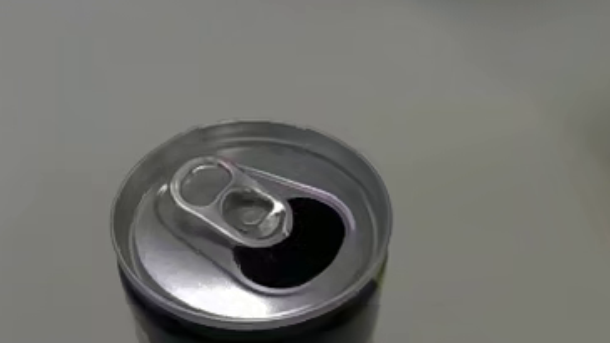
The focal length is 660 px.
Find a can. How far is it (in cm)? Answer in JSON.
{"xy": [253, 290], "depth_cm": 11.2}
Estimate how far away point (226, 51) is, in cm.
33.4
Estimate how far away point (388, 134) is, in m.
0.294
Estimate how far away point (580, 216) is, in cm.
26.1
